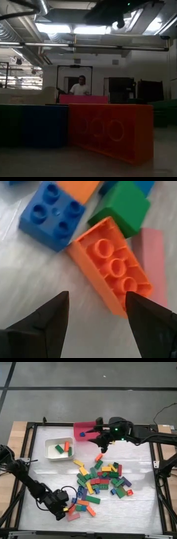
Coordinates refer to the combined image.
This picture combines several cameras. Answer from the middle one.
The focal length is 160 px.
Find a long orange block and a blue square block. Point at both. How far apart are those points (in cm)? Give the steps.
Long orange block: at (113, 271), depth ≈ 11.2 cm
Blue square block: at (51, 208), depth ≈ 9.8 cm
Offset in the image plane ≈ 5.7 cm
Depth offset = 11.2 − 9.8 = 1.4 cm
Straight-line distance = √(offset in the image plane² + depth offset²) = √(5.7² + 1.4²) = 5.9 cm
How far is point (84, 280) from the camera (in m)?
0.12
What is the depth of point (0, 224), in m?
0.10
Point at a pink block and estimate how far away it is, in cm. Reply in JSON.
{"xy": [150, 255], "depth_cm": 13.5}
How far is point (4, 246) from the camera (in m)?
0.10
